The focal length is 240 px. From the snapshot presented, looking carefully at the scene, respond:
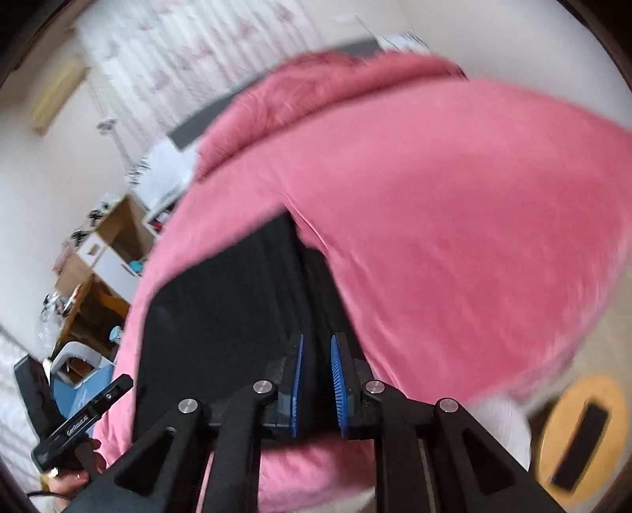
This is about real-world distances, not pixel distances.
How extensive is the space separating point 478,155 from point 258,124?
1.123 metres

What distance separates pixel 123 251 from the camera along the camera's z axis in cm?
189.9

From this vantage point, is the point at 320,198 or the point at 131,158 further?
the point at 131,158

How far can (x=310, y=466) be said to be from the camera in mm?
166

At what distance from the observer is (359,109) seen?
84.4 centimetres

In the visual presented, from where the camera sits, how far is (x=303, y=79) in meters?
1.105

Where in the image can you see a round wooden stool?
[581, 434]

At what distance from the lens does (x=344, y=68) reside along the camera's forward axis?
1.059 meters

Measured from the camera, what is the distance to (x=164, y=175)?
172.7 centimetres

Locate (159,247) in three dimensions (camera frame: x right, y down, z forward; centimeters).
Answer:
(-58.7, -10.1, 77.8)

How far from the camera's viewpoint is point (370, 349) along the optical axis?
222mm

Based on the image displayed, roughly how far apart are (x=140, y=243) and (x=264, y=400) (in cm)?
273.2

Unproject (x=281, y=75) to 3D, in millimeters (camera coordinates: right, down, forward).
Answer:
(-210, -1247, 1129)

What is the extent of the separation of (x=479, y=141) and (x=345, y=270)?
1.405 ft

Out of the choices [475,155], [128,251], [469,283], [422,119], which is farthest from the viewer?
[128,251]

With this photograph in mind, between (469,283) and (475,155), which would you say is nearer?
(469,283)

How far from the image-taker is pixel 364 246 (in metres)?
0.311

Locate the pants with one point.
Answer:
[221, 308]

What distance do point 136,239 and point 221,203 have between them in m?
2.064
